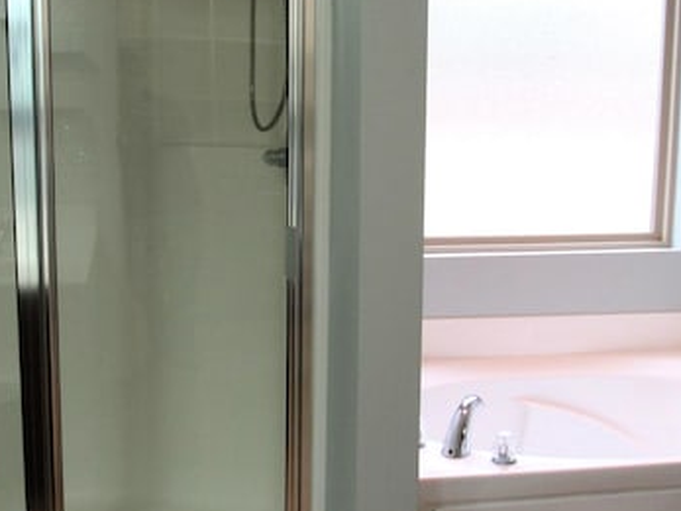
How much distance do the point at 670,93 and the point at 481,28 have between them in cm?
74

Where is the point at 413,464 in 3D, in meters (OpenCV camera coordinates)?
(0.16, 0.46, 1.93)

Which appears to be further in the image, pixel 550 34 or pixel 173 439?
pixel 550 34

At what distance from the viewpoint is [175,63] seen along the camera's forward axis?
2409 millimetres

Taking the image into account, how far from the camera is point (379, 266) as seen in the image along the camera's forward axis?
6.07 feet

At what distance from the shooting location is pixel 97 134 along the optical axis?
7.71 ft

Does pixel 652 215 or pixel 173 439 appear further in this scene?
pixel 652 215

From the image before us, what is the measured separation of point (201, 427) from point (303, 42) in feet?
3.69

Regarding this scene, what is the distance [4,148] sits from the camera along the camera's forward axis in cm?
217

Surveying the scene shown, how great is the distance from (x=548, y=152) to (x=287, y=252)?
1285 mm

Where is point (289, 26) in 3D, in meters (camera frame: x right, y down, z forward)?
(-0.13, -0.58, 2.21)

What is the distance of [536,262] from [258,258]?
1.14 meters

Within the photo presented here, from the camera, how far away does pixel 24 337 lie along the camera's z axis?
2.18m

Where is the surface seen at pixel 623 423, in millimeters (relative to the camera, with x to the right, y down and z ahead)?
(948, 564, 2933)

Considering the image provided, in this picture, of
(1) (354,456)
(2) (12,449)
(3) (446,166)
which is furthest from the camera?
(3) (446,166)

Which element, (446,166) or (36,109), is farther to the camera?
(446,166)

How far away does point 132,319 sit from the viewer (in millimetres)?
2501

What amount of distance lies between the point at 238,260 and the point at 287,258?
0.65ft

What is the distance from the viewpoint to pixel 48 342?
2193mm

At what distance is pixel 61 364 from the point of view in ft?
7.73

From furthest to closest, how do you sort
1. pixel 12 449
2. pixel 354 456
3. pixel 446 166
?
1. pixel 446 166
2. pixel 12 449
3. pixel 354 456

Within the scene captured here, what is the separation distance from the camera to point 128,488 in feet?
8.18

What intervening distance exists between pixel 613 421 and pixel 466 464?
40.0 inches
